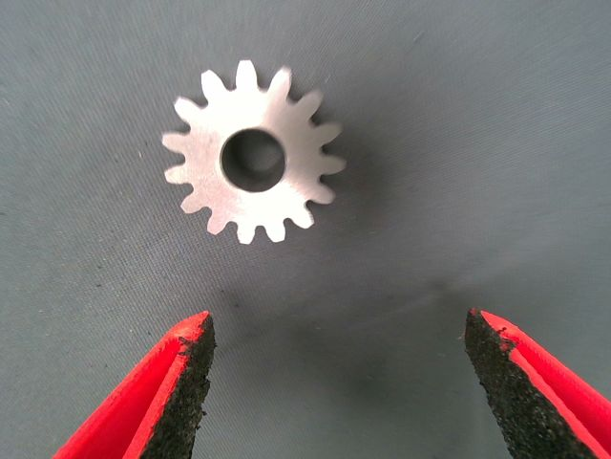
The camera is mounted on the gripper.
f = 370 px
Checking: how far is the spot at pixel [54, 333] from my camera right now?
4.8 inches
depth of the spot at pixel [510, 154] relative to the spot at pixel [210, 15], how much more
0.9 inches
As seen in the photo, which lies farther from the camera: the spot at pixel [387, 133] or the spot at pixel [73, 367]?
the spot at pixel [73, 367]
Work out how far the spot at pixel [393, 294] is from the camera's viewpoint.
5.0 inches
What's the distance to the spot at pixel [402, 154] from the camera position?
4.3 inches
